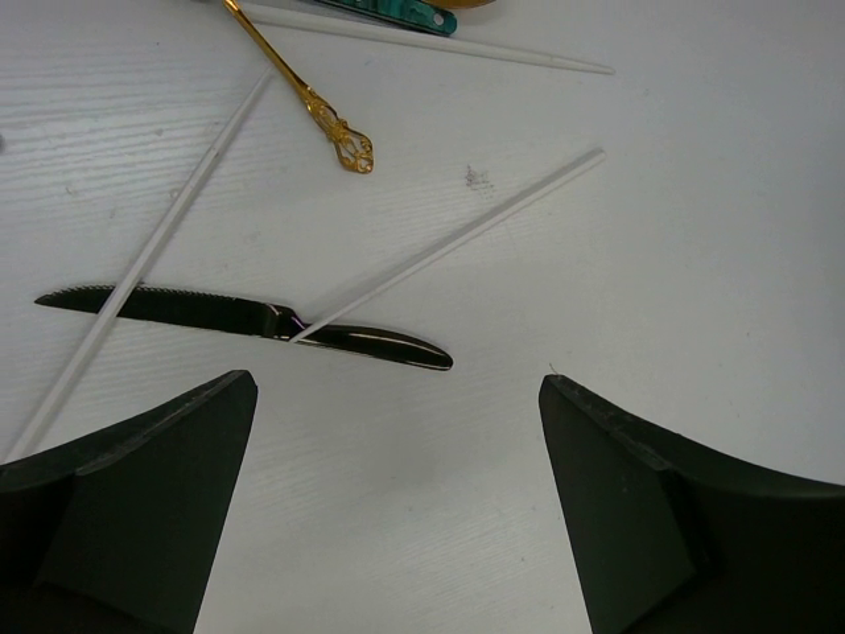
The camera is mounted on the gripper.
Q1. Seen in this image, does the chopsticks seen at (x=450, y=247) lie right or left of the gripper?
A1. right

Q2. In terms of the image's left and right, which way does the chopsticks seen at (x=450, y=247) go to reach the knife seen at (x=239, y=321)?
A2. left

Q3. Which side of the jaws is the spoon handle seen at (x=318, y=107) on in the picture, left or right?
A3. left

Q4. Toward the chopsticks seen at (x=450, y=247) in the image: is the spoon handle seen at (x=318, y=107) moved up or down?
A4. down

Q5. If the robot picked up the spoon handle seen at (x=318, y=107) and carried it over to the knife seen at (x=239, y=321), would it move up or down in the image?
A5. down

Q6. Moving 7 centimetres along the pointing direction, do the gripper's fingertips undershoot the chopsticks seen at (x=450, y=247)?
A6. Yes

